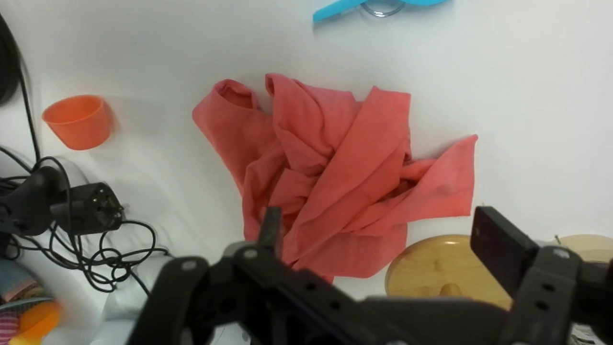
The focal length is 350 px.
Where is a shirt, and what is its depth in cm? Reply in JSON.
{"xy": [355, 154], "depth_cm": 32.7}
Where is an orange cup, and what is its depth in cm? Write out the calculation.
Location: (79, 121)
Edges: (59, 138), (105, 100)
Size in pixels = √((105 - 59)² + (138 - 100)²) = 60 px
Real size ≈ 6.1 cm
Depth = focal length × real size / size in pixels = 350 × 6.1 / 60 = 35.6 cm
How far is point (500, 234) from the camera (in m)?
0.136
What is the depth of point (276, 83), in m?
0.300
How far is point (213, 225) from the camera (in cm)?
48.1
